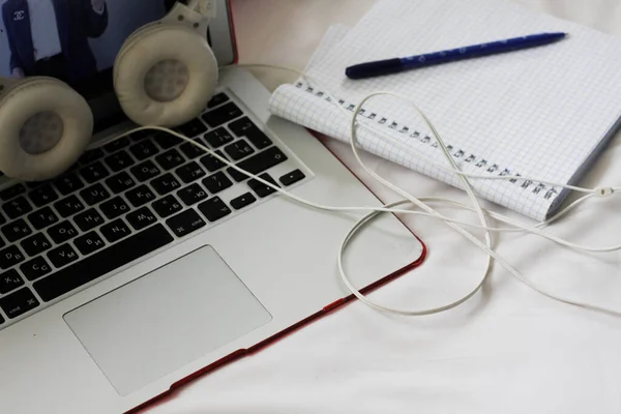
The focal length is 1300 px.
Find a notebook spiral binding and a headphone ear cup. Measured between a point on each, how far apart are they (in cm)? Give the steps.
Notebook spiral binding: at (432, 143), depth ≈ 81.1 cm
Headphone ear cup: at (165, 76), depth ≈ 82.2 cm
Offset in the image plane ≈ 17.3 cm
Depth offset = 82.2 - 81.1 = 1.1 cm
Straight-line distance = √(offset in the image plane² + depth offset²) = √(17.3² + 1.1²) = 17.3 cm
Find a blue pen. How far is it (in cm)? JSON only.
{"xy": [448, 55], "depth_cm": 86.4}
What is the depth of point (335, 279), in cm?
74.9
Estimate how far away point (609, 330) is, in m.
0.716
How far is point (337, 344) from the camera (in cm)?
72.3
